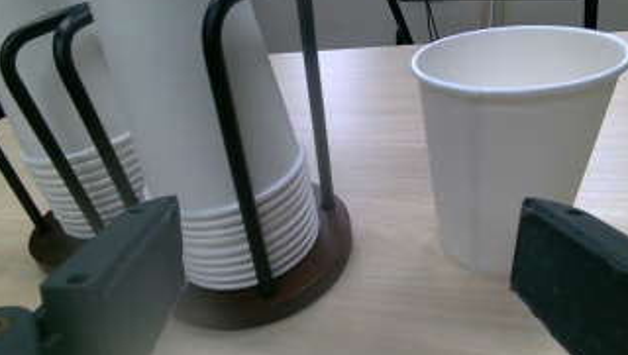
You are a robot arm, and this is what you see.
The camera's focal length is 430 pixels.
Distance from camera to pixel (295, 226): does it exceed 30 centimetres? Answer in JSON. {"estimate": false}
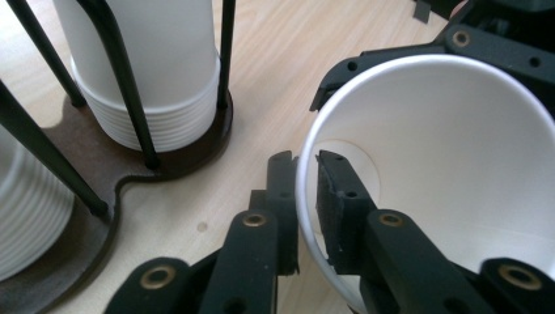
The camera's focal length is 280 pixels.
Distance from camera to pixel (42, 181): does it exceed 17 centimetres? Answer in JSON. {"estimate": false}
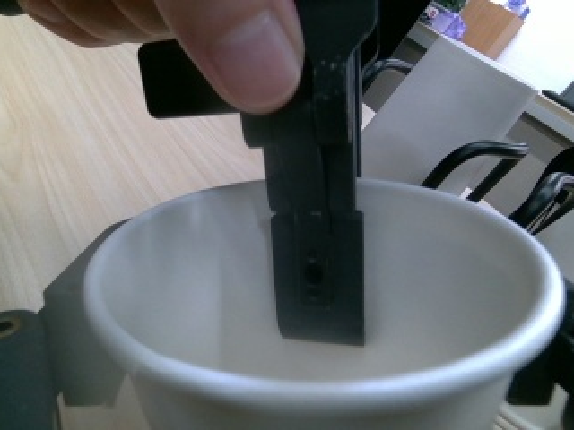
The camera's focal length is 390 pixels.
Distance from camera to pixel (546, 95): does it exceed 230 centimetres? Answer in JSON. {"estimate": false}
